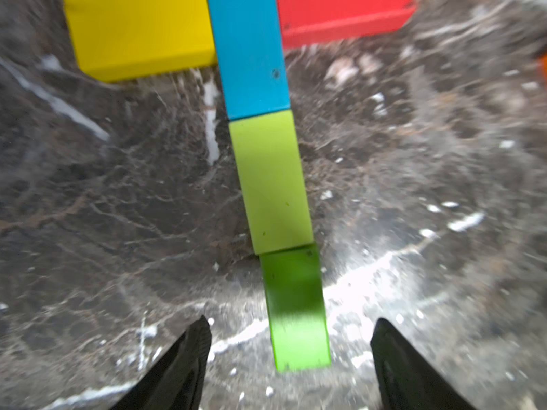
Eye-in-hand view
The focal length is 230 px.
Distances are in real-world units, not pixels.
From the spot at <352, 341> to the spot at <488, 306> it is 82 millimetres.
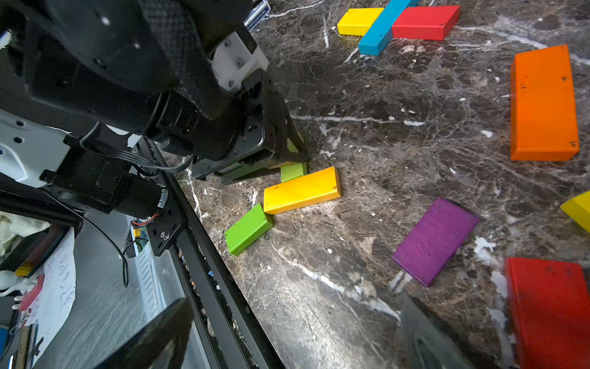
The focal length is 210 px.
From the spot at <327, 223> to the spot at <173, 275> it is 237 millimetres.
